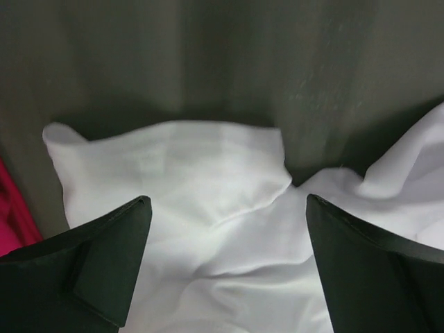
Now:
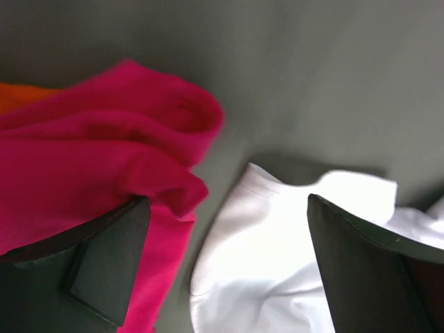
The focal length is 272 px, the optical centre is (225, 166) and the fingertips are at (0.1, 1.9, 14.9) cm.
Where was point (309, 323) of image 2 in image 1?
[237, 312]
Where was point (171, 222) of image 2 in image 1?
out of view
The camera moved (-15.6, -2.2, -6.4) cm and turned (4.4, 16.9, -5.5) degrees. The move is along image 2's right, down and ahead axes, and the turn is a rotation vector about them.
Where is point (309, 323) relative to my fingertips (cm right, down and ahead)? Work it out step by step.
In image 1: (237, 312)
Lens distortion: small
Corrected for the turn = (237, 312) rotated by (-4.4, -16.9, 5.5) degrees = (137, 343)
Parallax in x = 137 - 309 = -172 px
Pixels from centre = 137 - 225 = -88 px
Depth = (focal length * move right - pixels from centre * move ahead) / parallax = (272 * (-15.6) - (-88) * (-6.4)) / (-172) = (-4243.2 - 563.2) / (-172) = -4806.4 / (-172) = 27.9 cm
Right of the camera ~ 8.7 cm
Down from the camera ~ 16.3 cm
From the fingertips = (right, down, depth) - fingertips = (8.7, 16.3, 27.9) - (0.1, 1.9, 14.9) = (8.6, 14.4, 13.0) cm
Would closing now pinch that exact spot? no
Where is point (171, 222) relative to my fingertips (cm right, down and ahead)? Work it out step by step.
In image 1: out of view, so can't triangulate
Depth by eye ~ 16.2 cm
Right of the camera = (x - centre x) * depth / focal length = (171 - 225) * 16.2 / 272 = -3.2 cm
Down from the camera = (y - centre y) * depth / focal length = (222 - 166) * 16.2 / 272 = 3.3 cm
From the fingertips = (right, down, depth) - fingertips = (-3.2, 3.3, 16.2) - (0.1, 1.9, 14.9) = (-3.3, 1.4, 1.3) cm
Would closing now pinch that exact spot? no
